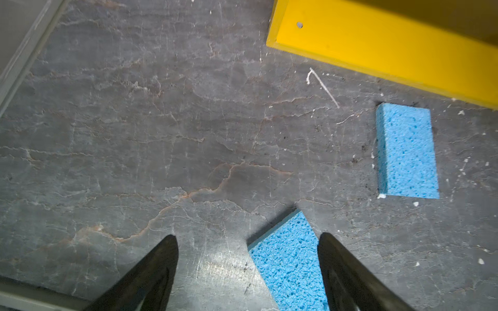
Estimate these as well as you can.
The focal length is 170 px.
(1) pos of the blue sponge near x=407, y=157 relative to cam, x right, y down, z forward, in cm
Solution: (21.8, 1.2, 23.9)
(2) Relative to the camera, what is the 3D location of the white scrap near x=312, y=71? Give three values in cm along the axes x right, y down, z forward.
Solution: (9.5, -10.6, 25.9)
